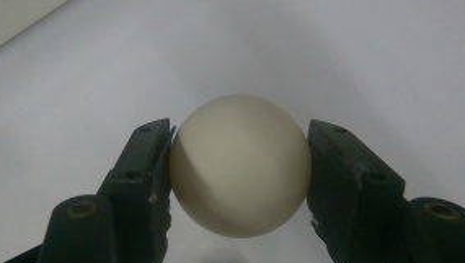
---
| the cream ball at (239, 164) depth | 76 millimetres |
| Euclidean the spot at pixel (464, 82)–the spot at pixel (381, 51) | 64 millimetres |
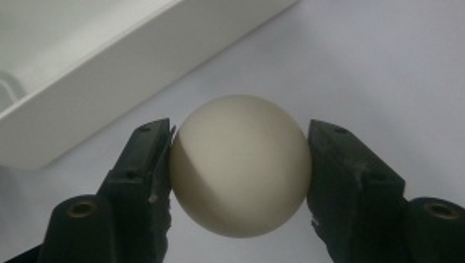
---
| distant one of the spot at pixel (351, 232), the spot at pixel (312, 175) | The spot at pixel (312, 175) |
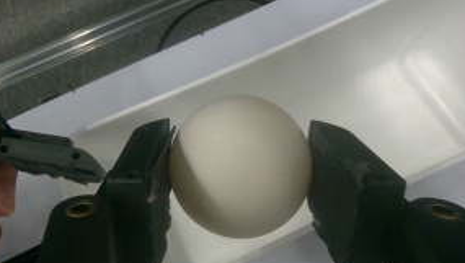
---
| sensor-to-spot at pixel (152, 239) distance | 74 millimetres |
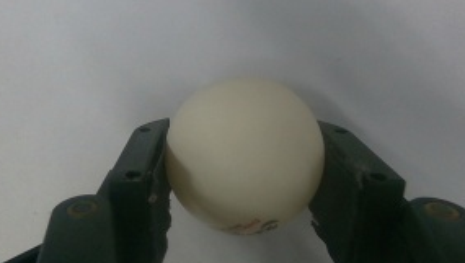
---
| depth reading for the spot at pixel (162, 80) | 125 millimetres |
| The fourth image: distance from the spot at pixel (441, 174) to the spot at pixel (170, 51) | 105 millimetres |
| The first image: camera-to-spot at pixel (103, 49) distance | 257 millimetres |
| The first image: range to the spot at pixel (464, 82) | 274 millimetres |
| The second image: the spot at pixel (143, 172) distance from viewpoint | 75 millimetres |
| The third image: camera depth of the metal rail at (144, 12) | 1203 millimetres |
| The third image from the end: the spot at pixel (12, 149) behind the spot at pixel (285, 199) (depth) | 119 millimetres |
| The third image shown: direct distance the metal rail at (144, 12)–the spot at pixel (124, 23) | 79 millimetres |
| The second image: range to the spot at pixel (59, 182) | 261 millimetres |
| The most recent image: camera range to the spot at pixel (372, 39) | 128 millimetres |
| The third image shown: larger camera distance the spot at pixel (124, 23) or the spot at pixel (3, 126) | The spot at pixel (124, 23) |
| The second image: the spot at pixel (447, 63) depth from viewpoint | 279 millimetres |
